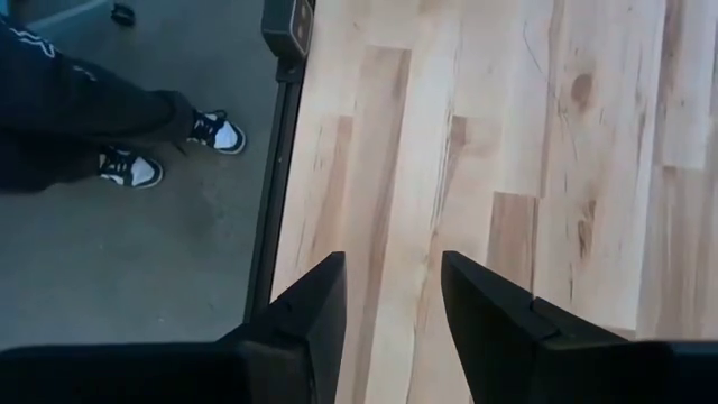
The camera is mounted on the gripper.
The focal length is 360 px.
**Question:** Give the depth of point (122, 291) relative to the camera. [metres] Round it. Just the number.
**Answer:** 1.18

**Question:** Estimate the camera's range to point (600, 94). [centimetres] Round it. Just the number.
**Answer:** 32

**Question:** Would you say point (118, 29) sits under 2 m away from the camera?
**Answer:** Yes.

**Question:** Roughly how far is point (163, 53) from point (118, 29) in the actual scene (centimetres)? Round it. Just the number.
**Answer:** 19

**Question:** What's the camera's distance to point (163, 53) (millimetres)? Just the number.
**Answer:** 1217

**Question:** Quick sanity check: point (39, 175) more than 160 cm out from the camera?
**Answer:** No.

